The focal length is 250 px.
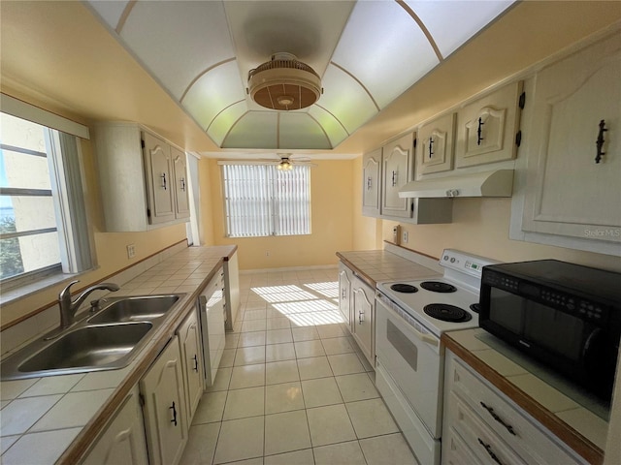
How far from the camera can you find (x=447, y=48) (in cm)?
116

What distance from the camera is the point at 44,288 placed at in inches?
54.6

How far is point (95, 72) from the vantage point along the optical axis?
1169 mm

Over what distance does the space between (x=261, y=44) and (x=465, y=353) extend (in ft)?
6.96

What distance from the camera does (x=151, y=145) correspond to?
6.75 feet

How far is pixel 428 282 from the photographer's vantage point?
1.97m

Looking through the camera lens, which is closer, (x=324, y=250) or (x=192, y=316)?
(x=192, y=316)

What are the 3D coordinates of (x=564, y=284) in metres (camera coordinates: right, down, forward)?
(0.96, 0.20, 0.94)

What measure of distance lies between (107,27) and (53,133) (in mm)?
1135

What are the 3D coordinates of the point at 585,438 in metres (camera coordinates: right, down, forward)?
(0.77, 0.58, 0.70)

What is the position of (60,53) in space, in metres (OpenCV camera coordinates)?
(-1.02, -0.73, 1.02)

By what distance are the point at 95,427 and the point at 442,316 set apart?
5.07ft

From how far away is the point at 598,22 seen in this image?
0.88 m

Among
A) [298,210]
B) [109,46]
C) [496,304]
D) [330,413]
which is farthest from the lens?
[298,210]

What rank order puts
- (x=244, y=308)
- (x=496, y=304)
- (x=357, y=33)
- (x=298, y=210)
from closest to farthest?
(x=496, y=304) → (x=357, y=33) → (x=244, y=308) → (x=298, y=210)

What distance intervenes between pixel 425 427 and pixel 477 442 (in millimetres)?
402

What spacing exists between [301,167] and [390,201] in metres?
2.94

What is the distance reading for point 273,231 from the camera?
5129 millimetres

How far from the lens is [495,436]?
964mm

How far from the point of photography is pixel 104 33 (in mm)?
914

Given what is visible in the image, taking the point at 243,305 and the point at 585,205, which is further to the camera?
the point at 243,305

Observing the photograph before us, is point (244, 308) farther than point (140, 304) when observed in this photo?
Yes

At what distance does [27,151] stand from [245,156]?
10.3 feet
